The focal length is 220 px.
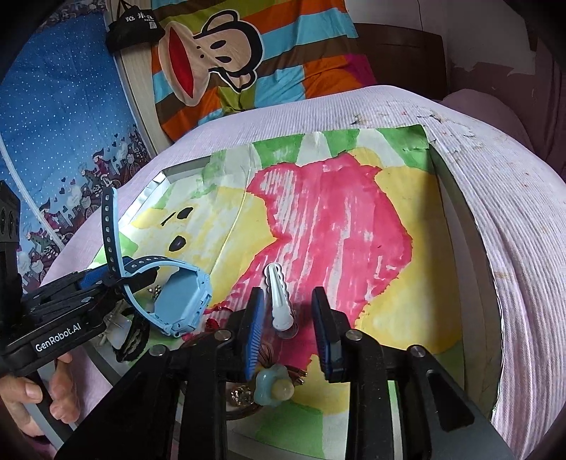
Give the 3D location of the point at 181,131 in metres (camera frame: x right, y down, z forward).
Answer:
(-0.639, -0.667, 1.121)

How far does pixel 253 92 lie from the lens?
3.252ft

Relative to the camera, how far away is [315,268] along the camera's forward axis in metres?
0.147

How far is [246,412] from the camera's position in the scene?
0.092 metres

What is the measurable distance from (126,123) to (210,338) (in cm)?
127.8

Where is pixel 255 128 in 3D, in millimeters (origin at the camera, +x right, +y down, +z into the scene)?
(-48, -187, 334)

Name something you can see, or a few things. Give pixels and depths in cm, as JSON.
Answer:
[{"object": "watch", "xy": [180, 304], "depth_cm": 13.3}, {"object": "white hair clip", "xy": [279, 301], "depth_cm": 12.9}]

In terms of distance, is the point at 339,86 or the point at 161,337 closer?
the point at 161,337

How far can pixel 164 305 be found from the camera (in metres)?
0.135

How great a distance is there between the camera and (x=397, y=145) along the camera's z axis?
165mm

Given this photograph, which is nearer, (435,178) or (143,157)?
(435,178)

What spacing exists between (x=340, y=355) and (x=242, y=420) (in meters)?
0.076

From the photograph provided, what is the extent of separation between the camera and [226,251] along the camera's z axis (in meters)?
0.178

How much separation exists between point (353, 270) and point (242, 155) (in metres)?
0.172

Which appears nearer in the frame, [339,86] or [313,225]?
[313,225]

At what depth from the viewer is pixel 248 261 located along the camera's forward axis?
6.51 inches

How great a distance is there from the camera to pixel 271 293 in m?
0.136

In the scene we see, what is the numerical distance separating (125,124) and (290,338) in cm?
127.1
